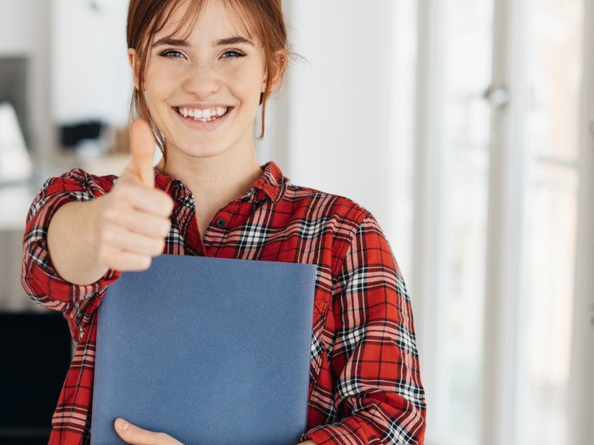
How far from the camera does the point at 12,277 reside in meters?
7.36

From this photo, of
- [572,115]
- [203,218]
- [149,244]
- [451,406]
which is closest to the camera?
[149,244]

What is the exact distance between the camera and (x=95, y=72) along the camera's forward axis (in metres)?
7.92

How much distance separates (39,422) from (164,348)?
1.57 metres

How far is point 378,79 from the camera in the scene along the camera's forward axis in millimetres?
5345

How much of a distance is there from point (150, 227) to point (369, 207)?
407 cm

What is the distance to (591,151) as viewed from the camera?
3800mm

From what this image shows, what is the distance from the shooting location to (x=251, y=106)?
132 centimetres

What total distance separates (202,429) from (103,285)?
0.51 feet

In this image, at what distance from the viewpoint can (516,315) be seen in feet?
14.2

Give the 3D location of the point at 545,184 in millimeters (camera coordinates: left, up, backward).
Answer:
(-716, 110, -4150)

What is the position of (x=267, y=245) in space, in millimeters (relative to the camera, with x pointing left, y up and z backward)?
(27, -22, -1327)

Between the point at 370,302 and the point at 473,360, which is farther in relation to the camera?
the point at 473,360

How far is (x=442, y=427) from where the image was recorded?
15.9 feet

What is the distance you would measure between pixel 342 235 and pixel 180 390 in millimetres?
209

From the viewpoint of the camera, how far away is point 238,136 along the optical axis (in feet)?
4.38

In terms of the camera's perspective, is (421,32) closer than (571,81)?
No

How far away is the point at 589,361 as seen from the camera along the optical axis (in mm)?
2651

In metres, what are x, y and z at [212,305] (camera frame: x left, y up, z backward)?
(0.07, -0.07, -1.24)

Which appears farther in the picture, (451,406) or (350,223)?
(451,406)

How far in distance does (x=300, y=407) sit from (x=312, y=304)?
9 cm

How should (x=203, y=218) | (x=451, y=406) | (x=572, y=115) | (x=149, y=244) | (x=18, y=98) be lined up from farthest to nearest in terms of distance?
(x=18, y=98) > (x=451, y=406) > (x=572, y=115) > (x=203, y=218) > (x=149, y=244)

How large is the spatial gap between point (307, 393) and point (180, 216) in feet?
0.74
